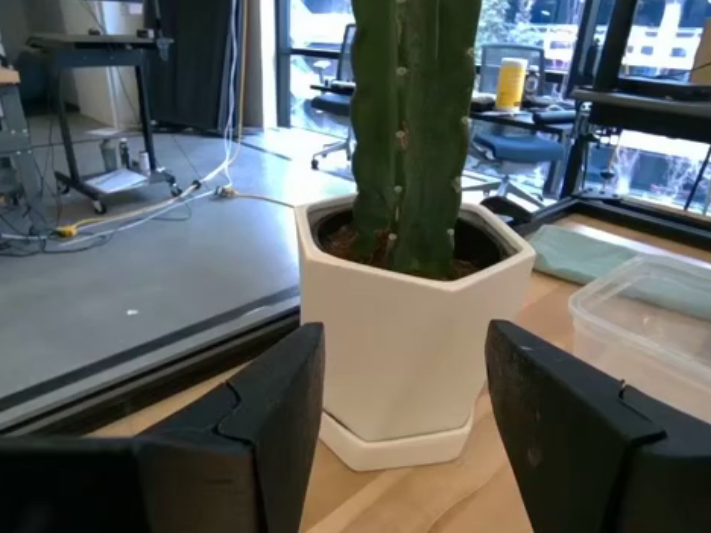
the cactus at (413, 123) forward offset from the gripper tips along the approach axis	16 centimeters.
the cactus at (413, 123) lateral offset from the fingertips	Right: 2 centimeters.
Up/down to aim the gripper at the cactus at (413, 123) (camera frame)	Up.
